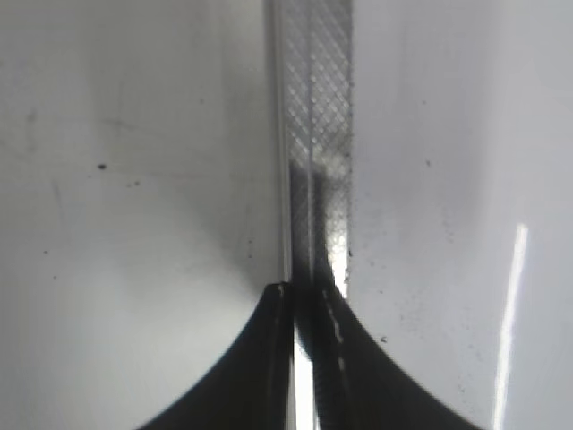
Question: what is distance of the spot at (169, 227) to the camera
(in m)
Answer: Depth: 0.115 m.

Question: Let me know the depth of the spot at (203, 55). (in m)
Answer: I'd estimate 0.103 m.

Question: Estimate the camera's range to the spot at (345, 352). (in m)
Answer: About 0.083 m from the camera.

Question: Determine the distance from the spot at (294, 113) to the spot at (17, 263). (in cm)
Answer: That's roughly 8.0 cm.

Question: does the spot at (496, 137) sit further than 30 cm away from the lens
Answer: Nope

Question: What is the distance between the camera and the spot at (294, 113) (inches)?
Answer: Maybe 4.1 in.

